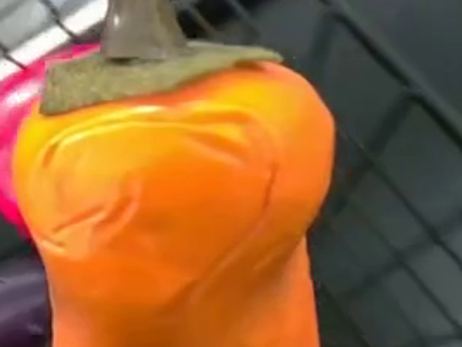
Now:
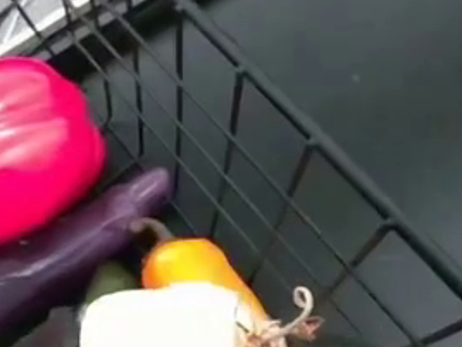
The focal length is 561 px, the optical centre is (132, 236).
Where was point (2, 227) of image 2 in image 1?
hidden
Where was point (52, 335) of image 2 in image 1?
on the gripper
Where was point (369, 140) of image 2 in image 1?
out of view
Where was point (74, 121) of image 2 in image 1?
hidden
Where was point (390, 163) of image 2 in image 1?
out of view
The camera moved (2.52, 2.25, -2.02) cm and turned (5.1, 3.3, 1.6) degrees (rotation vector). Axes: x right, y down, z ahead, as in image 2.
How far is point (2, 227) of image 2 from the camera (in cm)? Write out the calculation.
In image 1: hidden, so can't triangulate
Depth by eye ≈ 23.7 cm
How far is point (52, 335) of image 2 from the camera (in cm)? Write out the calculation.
In image 1: it moves with the camera, so can't triangulate
Depth by eye ≈ 9.2 cm
